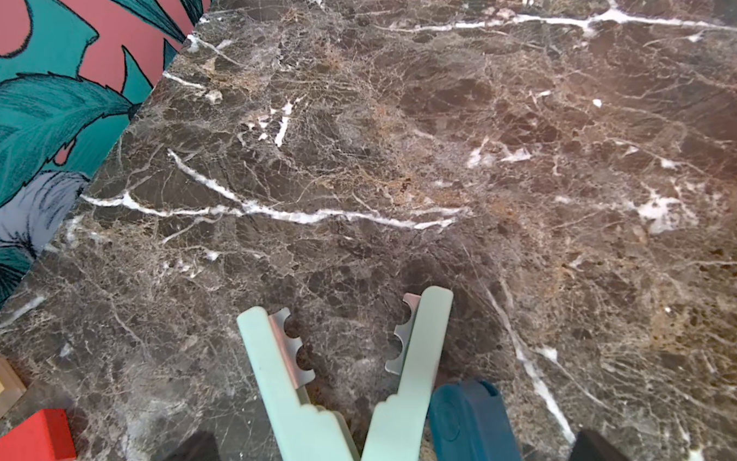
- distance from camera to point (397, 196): 0.25m
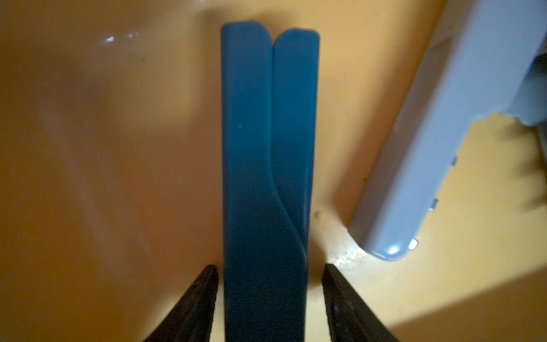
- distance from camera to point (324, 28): 0.08m
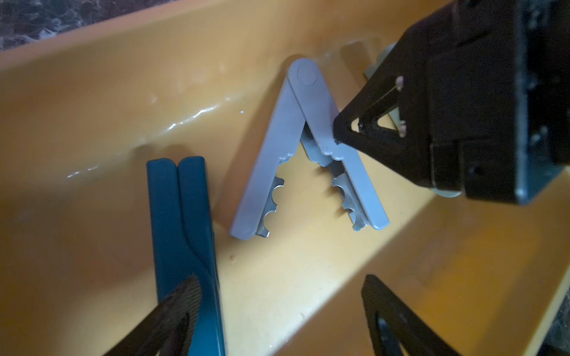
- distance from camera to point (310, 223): 0.16m
